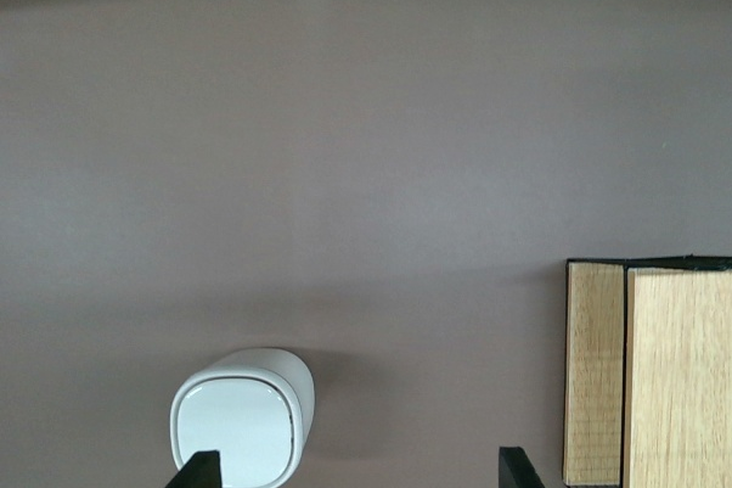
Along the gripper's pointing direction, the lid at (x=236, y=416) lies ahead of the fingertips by twenty-nine centimetres.
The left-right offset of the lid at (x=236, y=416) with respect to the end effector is fifteen centimetres left.
